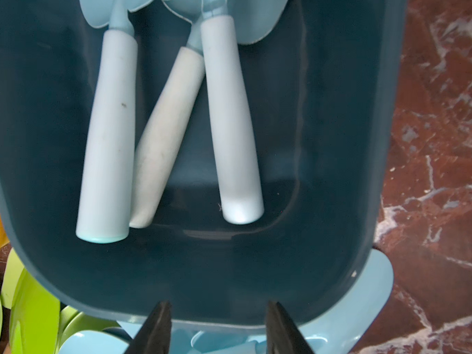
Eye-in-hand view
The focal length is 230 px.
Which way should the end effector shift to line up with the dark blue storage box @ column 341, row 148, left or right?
Right!
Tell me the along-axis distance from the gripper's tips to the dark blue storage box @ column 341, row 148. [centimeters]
I'd say 3.2 cm.
